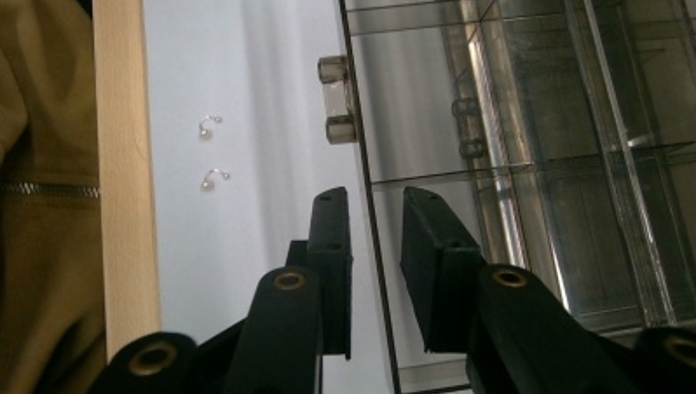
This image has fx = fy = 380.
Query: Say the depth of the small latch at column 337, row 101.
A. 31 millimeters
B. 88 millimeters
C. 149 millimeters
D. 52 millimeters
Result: C
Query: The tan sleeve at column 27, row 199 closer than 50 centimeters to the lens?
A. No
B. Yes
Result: B
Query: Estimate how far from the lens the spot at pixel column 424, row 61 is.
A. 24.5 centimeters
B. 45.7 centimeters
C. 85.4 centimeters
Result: A
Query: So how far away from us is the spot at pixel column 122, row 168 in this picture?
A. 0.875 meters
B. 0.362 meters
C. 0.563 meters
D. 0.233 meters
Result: D
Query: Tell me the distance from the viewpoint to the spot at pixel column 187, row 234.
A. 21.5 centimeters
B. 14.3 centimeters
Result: A
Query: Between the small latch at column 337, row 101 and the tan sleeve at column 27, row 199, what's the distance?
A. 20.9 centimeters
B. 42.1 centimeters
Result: A
